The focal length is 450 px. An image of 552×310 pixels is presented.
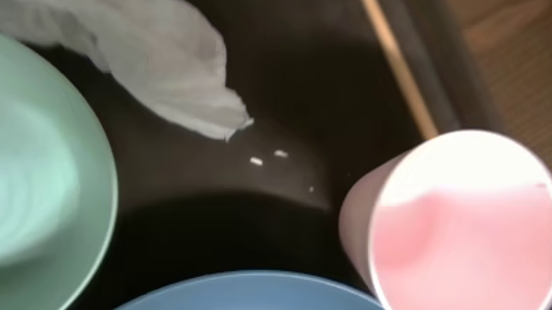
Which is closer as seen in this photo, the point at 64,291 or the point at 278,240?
the point at 64,291

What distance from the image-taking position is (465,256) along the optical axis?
0.19m

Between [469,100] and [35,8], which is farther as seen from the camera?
[469,100]

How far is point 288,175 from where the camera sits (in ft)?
0.74

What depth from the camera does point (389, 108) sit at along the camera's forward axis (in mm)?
232

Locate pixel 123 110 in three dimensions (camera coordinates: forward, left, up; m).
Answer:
(0.219, 0.069, 0.020)

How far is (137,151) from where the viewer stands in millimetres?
218

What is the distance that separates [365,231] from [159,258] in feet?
0.36

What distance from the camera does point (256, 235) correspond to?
0.725ft

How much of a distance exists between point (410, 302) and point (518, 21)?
0.18 metres

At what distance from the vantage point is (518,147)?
14.8 cm

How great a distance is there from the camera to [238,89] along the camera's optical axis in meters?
0.23

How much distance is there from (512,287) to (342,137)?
4.22 inches

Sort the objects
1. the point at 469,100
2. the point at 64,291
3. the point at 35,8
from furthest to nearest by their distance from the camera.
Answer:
the point at 469,100 → the point at 35,8 → the point at 64,291

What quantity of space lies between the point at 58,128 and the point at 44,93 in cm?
1.9

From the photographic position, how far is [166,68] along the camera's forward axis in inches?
8.39

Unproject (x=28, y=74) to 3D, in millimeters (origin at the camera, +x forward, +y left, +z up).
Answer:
(184, 93, 30)
